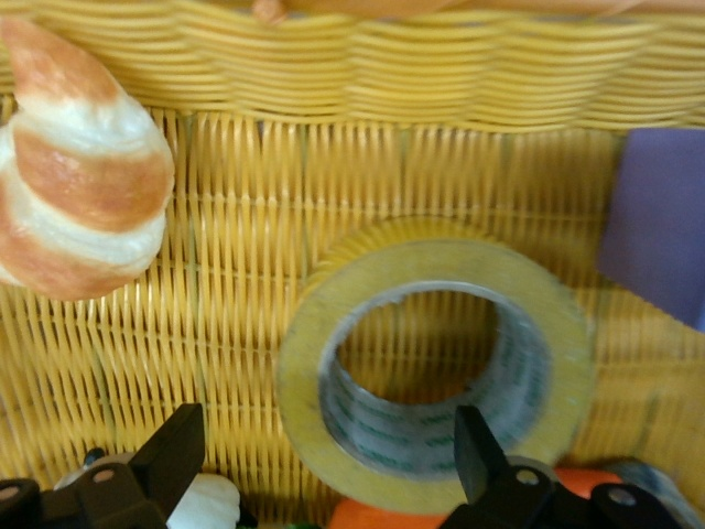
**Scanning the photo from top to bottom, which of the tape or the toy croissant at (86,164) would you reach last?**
the tape

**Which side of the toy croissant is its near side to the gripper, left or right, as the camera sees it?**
right

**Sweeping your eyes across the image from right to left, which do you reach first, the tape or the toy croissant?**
the tape

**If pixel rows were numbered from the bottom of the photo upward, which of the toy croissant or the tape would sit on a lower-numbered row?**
the tape

